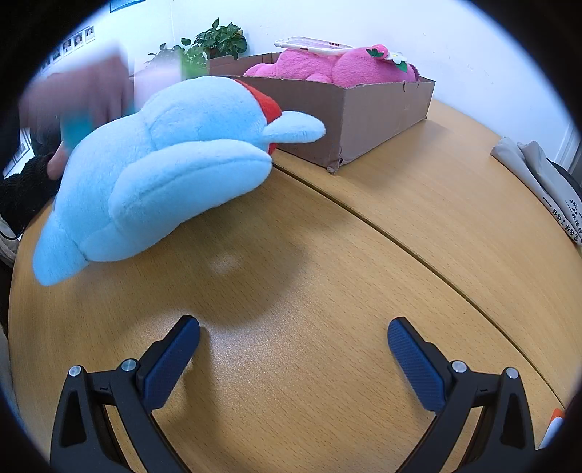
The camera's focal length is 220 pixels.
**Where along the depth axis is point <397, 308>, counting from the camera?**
11.7 cm from the camera.

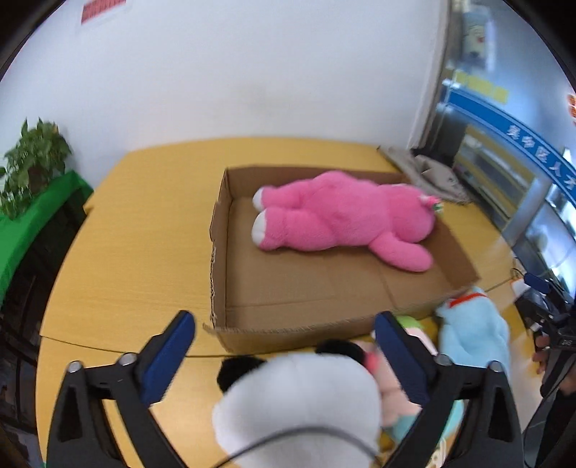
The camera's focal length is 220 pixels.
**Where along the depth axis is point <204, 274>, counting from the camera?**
35.2 cm from the camera.

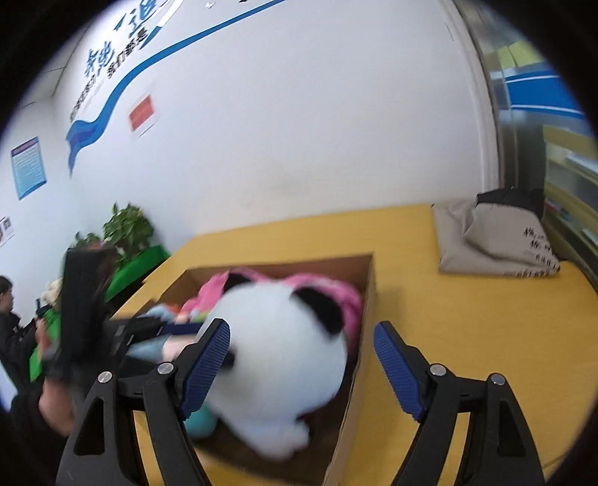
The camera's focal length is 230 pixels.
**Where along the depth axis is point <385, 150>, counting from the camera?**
65.3 cm from the camera.

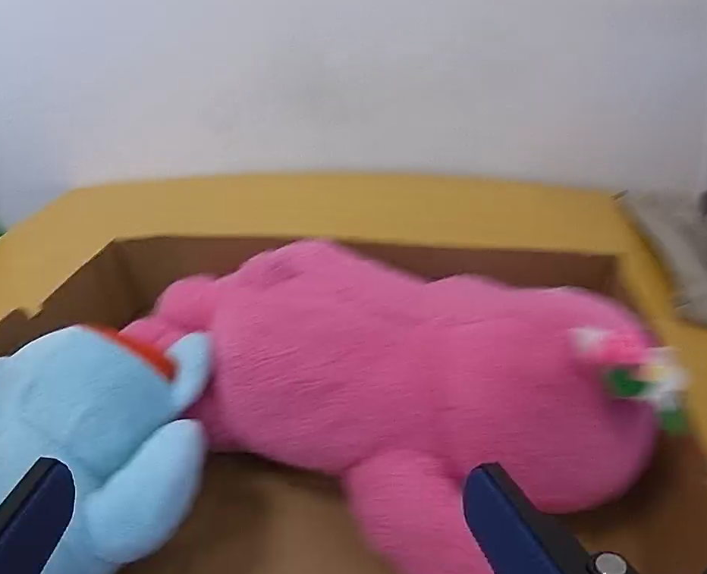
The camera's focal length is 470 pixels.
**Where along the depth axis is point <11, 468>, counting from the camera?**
15.7 cm from the camera.

